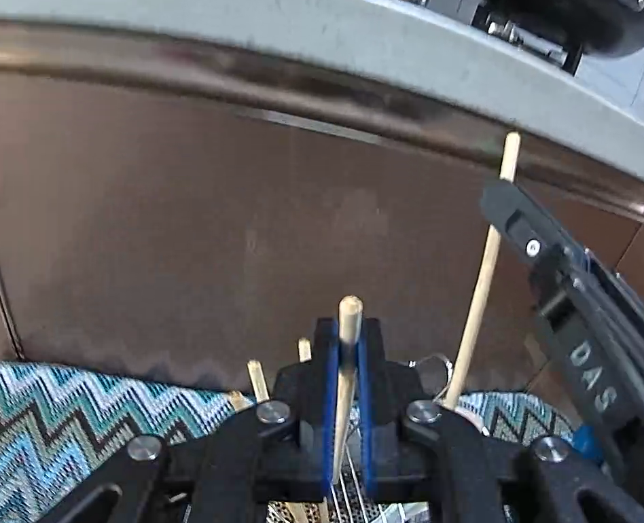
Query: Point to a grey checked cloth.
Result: Can't see any grey checked cloth
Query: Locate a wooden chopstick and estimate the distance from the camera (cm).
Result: column 349, row 327, 12.2 centimetres
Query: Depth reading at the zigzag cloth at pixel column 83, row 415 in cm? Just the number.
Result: 29.7
